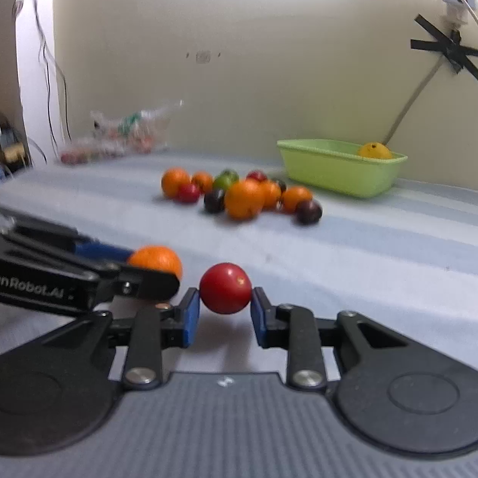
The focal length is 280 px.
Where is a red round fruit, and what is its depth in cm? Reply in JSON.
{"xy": [225, 293], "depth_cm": 13.6}
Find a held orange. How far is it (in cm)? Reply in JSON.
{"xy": [156, 260], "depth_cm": 17.4}
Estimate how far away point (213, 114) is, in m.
0.579
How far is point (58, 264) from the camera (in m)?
0.098
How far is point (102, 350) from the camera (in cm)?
7.1
